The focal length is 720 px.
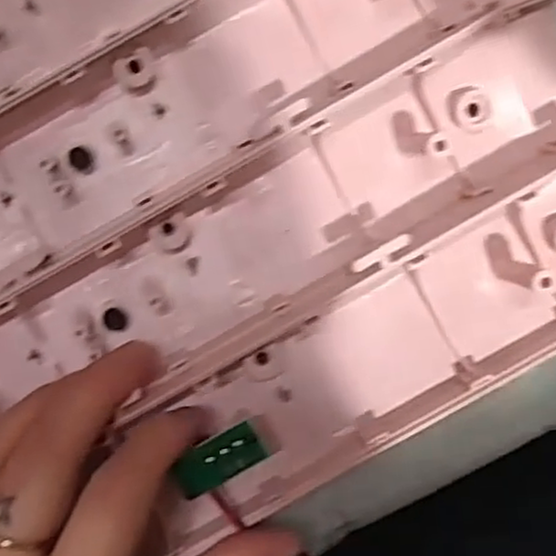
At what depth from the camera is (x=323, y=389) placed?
24.1 centimetres

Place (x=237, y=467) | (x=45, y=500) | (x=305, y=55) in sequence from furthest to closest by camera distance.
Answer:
(x=305, y=55) > (x=237, y=467) > (x=45, y=500)

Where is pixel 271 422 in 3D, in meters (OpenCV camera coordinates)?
(-0.002, 0.047, 0.237)

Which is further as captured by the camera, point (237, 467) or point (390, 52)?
point (390, 52)

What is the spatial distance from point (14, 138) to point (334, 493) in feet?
0.518

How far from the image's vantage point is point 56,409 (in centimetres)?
20.4

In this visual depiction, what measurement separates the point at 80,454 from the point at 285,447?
7.0cm

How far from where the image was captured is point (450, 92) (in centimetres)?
24.4

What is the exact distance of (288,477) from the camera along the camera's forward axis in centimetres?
23.7

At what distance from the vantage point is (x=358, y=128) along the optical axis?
9.64 inches

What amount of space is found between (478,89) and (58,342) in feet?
0.528

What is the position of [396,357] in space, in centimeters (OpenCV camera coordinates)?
(3.8, 2.6, 24.3)

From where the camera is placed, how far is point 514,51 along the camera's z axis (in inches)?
9.56

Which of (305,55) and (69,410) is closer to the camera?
(69,410)

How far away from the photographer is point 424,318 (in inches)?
9.65

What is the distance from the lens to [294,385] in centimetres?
24.0

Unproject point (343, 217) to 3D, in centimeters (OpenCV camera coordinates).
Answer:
(2.1, -2.0, 24.5)

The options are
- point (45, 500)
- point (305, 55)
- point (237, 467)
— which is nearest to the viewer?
point (45, 500)

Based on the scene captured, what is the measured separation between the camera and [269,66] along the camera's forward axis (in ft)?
0.799

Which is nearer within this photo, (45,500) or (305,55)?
(45,500)

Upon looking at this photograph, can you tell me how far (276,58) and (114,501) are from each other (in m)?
0.150

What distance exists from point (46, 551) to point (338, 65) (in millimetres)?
177
